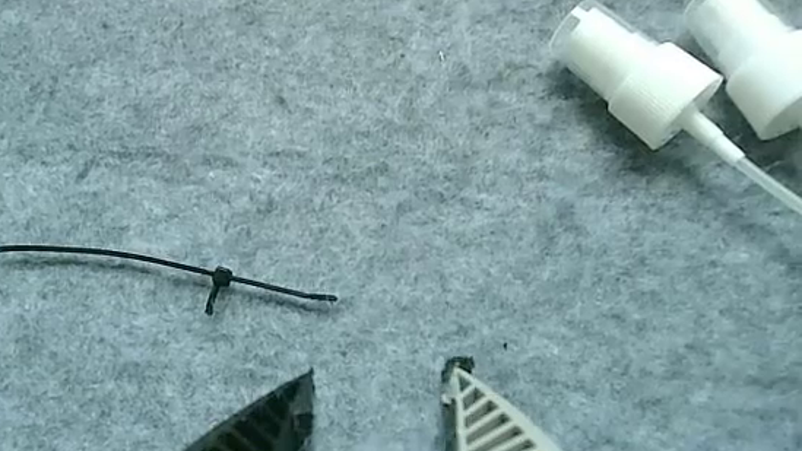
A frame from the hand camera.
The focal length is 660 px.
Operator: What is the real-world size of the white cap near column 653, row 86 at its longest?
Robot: Around 4.4 cm, longest side.
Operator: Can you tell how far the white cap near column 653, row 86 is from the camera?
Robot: Estimated at 16.7 cm.
